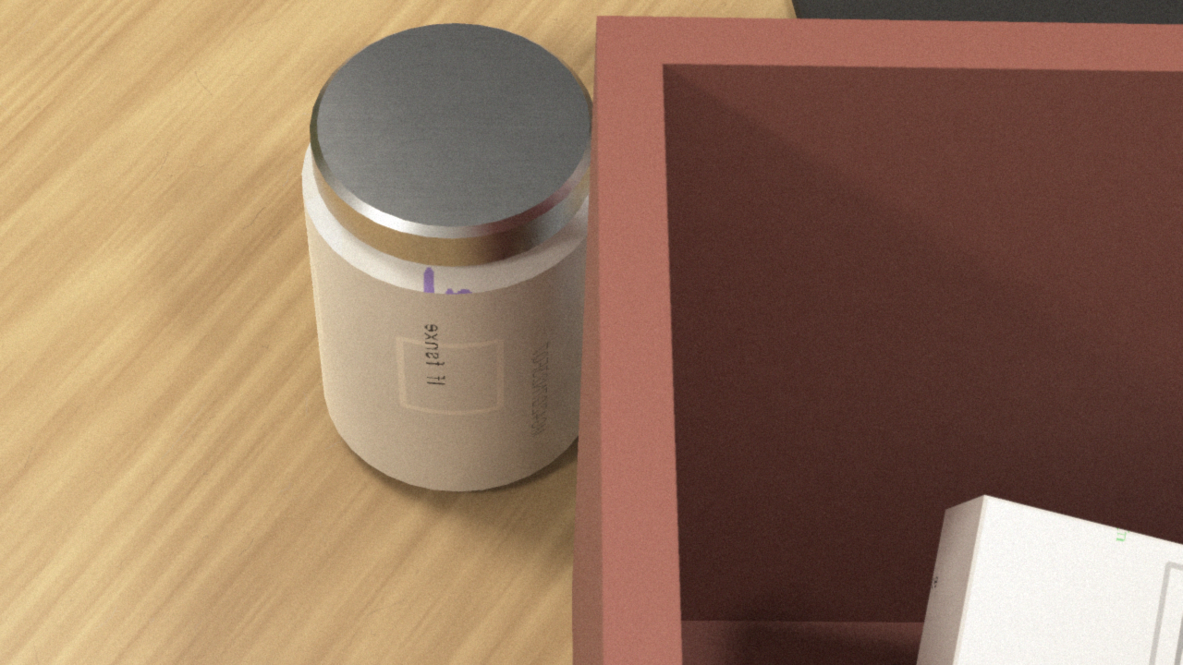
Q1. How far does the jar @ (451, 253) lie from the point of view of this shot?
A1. 0.579 m.

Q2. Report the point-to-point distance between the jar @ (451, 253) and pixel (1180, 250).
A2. 0.174 m.

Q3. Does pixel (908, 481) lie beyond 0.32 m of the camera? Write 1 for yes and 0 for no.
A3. 1

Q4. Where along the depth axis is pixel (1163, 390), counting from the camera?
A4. 0.555 m.

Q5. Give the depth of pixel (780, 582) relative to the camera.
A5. 0.624 m.

